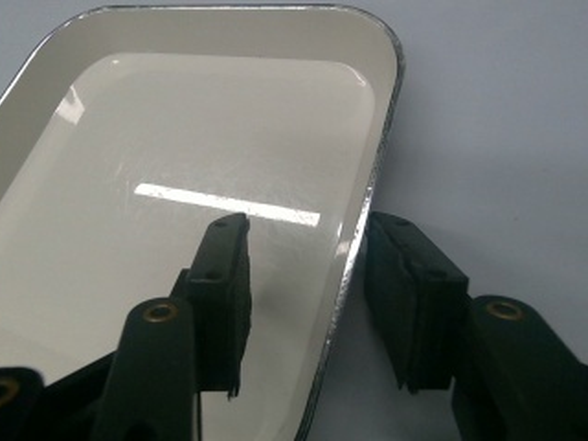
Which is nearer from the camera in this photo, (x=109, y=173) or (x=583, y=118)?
(x=583, y=118)

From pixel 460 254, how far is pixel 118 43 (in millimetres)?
166

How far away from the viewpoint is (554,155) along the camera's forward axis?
11.8 centimetres

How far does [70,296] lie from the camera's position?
0.13 meters

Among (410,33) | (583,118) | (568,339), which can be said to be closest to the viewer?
(568,339)

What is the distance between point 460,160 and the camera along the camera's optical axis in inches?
4.87

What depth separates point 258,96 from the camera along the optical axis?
0.493ft

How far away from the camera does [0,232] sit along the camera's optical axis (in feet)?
0.48

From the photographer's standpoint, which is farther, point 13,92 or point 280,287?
point 13,92

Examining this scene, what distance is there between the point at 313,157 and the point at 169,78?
0.251ft

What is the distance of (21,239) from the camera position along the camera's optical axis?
145mm

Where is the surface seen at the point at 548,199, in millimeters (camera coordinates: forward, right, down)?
(114, 70, -6)

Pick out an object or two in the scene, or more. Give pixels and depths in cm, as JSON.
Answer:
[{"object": "dish", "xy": [160, 166], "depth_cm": 14.6}]

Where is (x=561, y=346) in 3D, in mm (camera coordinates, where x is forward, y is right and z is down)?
(60, 39, 18)

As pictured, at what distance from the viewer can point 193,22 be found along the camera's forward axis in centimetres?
15.5

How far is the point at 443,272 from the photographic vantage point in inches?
2.79

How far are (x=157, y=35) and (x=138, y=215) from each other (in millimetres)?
82

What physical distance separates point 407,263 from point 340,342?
0.139ft
